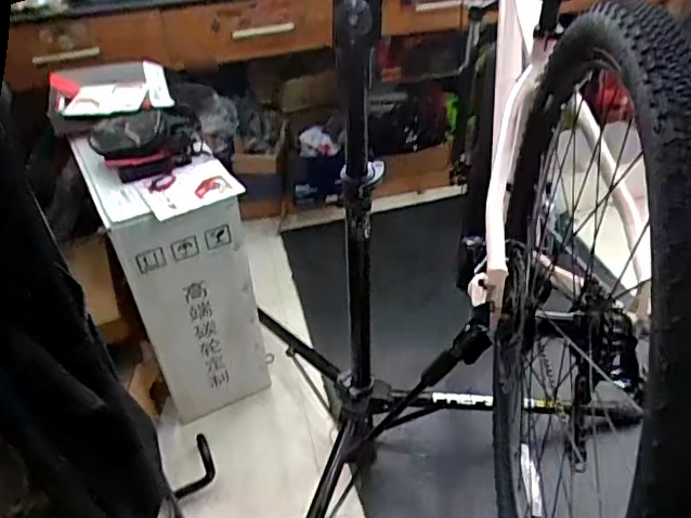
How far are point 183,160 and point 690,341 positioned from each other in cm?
117.1

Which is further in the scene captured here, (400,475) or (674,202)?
(400,475)

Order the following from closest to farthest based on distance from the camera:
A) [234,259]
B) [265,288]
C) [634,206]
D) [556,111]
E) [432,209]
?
[634,206] < [556,111] < [234,259] < [265,288] < [432,209]

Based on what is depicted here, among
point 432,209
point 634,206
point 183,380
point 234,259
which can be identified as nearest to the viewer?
point 634,206

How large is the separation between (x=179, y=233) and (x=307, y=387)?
62.4cm

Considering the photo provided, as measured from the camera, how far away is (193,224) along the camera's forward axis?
1.259 m

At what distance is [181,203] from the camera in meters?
1.214

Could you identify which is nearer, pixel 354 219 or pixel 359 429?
pixel 354 219

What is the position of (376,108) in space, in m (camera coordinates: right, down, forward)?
(0.114, -0.553, 2.219)

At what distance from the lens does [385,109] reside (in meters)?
2.246

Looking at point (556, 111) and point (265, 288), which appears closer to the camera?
point (556, 111)

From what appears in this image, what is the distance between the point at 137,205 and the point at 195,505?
2.350 ft

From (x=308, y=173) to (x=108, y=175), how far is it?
858 millimetres

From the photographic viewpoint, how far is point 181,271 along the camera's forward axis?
1.343 m

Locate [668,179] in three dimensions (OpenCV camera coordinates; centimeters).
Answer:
(19.5, -4.8, 36.3)

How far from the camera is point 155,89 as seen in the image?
1.491 metres

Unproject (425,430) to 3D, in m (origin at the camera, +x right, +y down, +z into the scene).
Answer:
(0.199, 0.428, 1.502)

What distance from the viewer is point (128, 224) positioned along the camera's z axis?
118.4 centimetres

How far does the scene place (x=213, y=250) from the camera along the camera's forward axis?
1338mm

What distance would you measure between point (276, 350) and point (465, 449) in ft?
1.972

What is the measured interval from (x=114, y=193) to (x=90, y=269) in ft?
2.004

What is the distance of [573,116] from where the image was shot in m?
0.762

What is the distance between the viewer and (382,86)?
2174mm
